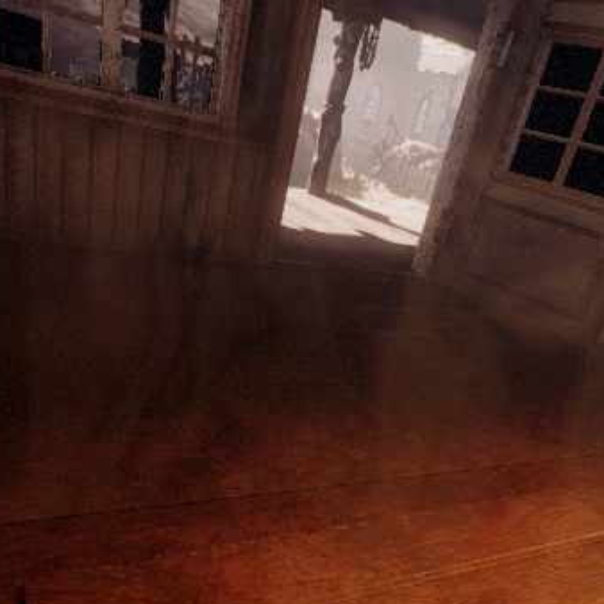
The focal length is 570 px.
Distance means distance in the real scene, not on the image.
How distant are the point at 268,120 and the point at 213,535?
324 cm

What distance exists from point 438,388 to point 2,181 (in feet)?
9.30

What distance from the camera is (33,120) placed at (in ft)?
11.9

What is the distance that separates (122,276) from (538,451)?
8.39ft

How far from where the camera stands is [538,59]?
4.52m

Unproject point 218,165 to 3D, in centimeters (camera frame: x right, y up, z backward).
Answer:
(-56, 89, -415)

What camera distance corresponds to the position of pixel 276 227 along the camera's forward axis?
14.5ft

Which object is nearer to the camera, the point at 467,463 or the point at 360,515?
the point at 360,515

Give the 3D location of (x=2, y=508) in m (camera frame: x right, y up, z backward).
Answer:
(-0.83, -0.58, -1.54)

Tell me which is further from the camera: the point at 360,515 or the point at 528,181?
the point at 528,181

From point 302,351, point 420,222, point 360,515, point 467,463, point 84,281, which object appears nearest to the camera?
point 360,515

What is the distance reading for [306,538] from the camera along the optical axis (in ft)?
5.40

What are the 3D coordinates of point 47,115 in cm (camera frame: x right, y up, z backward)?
(-147, 104, -364)

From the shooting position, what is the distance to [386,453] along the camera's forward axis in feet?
7.37

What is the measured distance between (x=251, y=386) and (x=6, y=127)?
2234 millimetres

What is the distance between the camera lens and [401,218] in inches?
338

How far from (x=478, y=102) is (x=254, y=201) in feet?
6.66

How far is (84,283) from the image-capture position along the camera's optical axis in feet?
10.9

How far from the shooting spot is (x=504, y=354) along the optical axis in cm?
377

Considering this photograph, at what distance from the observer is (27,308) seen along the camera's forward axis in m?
2.84

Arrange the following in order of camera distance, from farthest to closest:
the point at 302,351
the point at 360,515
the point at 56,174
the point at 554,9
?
the point at 554,9 → the point at 56,174 → the point at 302,351 → the point at 360,515

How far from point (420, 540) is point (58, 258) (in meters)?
2.84

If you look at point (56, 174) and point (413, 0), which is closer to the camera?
point (56, 174)
